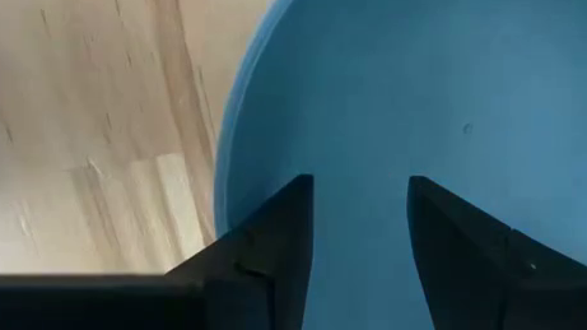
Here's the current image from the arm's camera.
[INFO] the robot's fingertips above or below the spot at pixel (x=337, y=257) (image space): above
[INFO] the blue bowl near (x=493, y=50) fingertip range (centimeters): 7.3
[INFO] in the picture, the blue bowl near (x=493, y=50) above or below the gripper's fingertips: above
